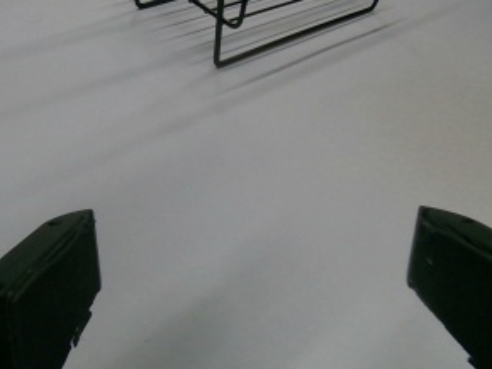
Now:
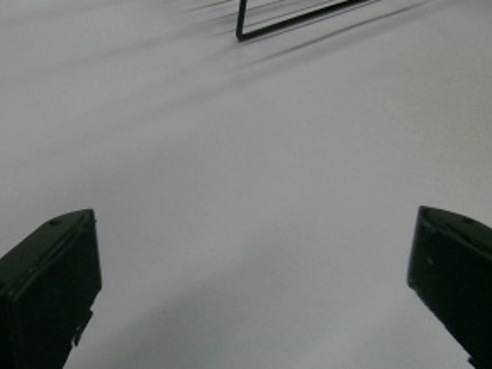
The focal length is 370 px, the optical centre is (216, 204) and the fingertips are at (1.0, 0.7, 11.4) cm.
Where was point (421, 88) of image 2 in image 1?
[396, 105]
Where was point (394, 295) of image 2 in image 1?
[391, 301]
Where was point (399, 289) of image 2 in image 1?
[396, 296]
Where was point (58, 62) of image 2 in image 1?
[42, 96]
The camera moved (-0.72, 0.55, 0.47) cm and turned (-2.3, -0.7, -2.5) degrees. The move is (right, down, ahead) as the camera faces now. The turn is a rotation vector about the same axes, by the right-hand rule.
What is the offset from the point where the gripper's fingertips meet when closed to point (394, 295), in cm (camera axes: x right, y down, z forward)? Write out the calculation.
Match in image 1: (391, 301)
Lens distortion: small
With the camera's turn undone = (391, 301) rotated by (2.3, 0.7, 2.5) degrees = (391, 293)
Parallax in x = 391 - 394 = -3 px, too small to triangulate
Depth by eye ≈ 15.4 cm
Right of the camera = (x - centre x) × depth / focal length = (394 - 216) × 15.4 / 370 = 7.4 cm
Down from the camera = (y - centre y) × depth / focal length = (295 - 204) × 15.4 / 370 = 3.8 cm
From the fingertips = (right, down, depth) - fingertips = (7.4, 3.8, 15.4) - (1.0, 0.7, 11.4) = (6.4, 3.1, 4.0) cm
Between the fingers? no
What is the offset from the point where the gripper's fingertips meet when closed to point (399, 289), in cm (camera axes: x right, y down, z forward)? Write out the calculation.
Match in image 1: (396, 296)
Lens distortion: small
With the camera's turn undone = (396, 296) rotated by (2.3, 0.7, 2.5) degrees = (396, 289)
Parallax in x = 396 - 399 = -3 px, too small to triangulate
Depth by eye ≈ 15.5 cm
Right of the camera = (x - centre x) × depth / focal length = (399 - 216) × 15.5 / 370 = 7.7 cm
Down from the camera = (y - centre y) × depth / focal length = (289 - 204) × 15.5 / 370 = 3.6 cm
From the fingertips = (right, down, depth) - fingertips = (7.7, 3.6, 15.5) - (1.0, 0.7, 11.4) = (6.7, 2.9, 4.1) cm
Between the fingers? no
